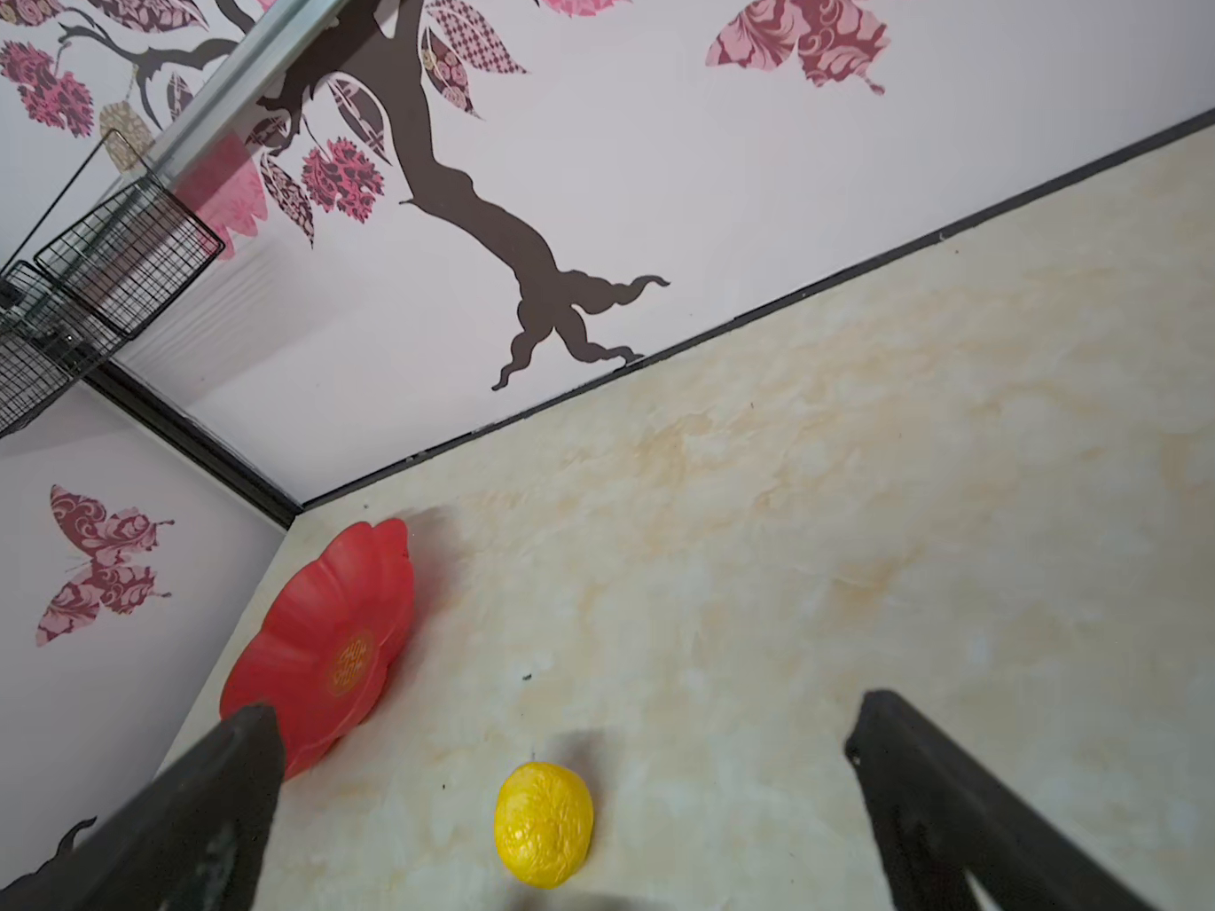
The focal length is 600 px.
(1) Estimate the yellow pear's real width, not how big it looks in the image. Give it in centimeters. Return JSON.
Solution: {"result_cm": 6}
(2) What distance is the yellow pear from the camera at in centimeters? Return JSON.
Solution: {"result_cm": 33}
